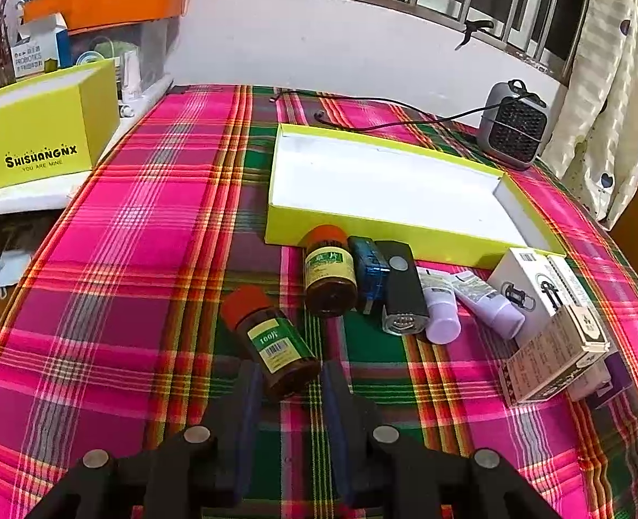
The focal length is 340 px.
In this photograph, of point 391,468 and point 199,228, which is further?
point 199,228

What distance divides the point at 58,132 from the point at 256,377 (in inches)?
12.65

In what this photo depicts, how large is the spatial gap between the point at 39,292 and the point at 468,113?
900 mm

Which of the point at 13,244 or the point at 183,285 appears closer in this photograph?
the point at 183,285

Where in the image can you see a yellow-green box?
(16,138)

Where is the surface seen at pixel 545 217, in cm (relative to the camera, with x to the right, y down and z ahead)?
(31.4, -6.3, 38.7)

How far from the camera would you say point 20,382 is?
126 millimetres

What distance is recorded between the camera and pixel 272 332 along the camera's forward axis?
0.155 meters

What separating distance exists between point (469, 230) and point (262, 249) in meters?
0.200

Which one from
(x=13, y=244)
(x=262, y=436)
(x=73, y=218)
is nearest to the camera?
(x=262, y=436)

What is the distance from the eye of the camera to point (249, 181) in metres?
0.299

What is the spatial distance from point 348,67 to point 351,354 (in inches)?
27.33

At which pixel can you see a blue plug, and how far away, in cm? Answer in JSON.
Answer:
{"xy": [369, 267], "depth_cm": 19.3}

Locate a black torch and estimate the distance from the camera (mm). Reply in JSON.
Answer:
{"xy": [400, 289], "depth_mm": 202}

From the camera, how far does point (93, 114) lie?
27.1cm

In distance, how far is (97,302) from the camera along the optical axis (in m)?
0.179

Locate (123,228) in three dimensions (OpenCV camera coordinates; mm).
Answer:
(-151, -27, 229)

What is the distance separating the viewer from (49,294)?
173 mm

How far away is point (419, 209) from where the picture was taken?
311 millimetres

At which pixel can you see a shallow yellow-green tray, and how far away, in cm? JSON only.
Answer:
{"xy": [350, 218], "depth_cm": 23.0}

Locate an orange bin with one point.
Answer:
(115, 1)

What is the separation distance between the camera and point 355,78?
693 millimetres

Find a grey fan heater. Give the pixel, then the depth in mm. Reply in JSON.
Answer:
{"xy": [515, 125], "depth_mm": 457}
